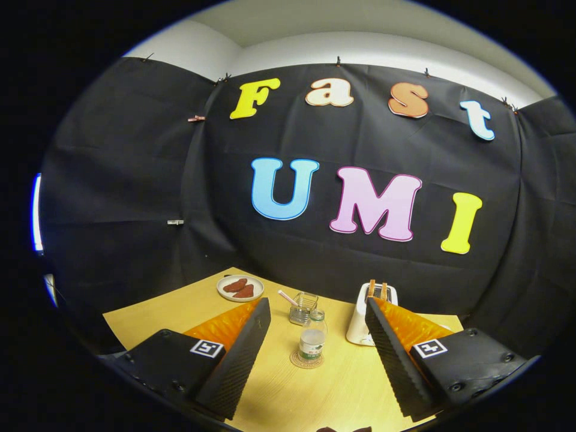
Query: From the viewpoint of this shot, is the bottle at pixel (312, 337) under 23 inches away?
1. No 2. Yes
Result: 2. Yes
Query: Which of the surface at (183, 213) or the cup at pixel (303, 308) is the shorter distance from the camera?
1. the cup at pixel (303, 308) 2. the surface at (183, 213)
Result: 1. the cup at pixel (303, 308)
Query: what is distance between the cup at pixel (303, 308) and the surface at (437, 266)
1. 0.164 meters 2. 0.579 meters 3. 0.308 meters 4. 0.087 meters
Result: 2. 0.579 meters
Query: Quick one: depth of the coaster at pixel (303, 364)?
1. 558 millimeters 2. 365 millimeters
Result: 2. 365 millimeters
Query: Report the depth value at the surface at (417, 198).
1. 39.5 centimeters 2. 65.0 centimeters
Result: 2. 65.0 centimeters
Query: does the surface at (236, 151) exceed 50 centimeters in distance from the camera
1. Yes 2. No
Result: 1. Yes
